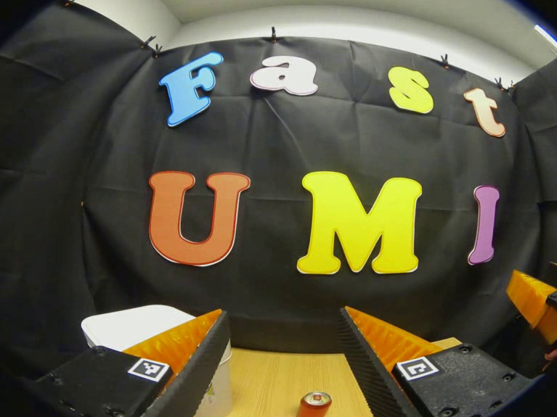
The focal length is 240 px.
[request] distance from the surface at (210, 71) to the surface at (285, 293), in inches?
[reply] 32.9 in.
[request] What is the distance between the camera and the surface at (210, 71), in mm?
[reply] 653 mm.
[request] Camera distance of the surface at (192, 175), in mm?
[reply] 607 mm.
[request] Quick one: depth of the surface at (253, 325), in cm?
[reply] 54.9 cm.
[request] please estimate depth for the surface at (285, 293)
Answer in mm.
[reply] 548 mm.
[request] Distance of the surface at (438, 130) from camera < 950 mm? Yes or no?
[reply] Yes.
